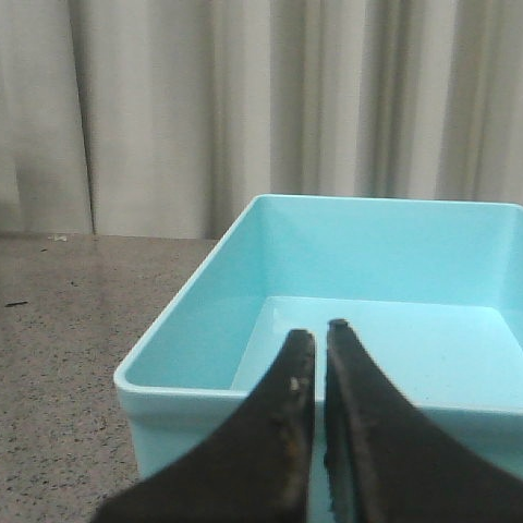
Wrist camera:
1. Where does the large light turquoise-blue rectangular box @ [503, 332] sit, left or right, with respect to the gripper?
Measured against the claw, the large light turquoise-blue rectangular box lies right.
2. tcp to the large light turquoise-blue rectangular box along the approach axis, how far
In cm, please. Roughly is fine.
Along the tool axis, the large light turquoise-blue rectangular box sits beyond the tool tip by 29 centimetres.
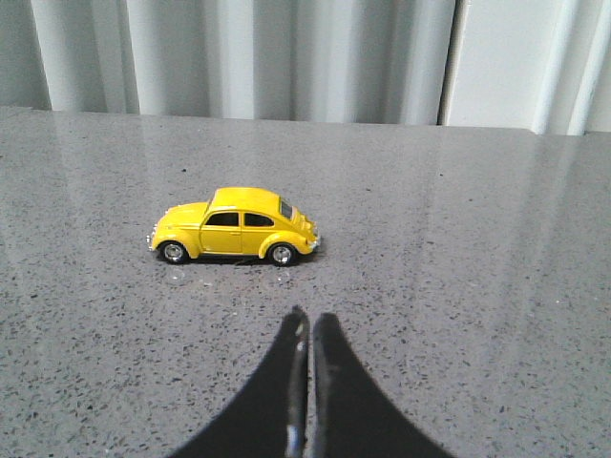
3. Where does the yellow beetle sit, left or right, with respect to the gripper?
Measured against the claw, the yellow beetle lies left.
4. tcp to the yellow beetle along the approach axis, how far
In cm, please. Roughly is fine.
Along the tool axis, the yellow beetle sits beyond the tool tip by 18 centimetres.
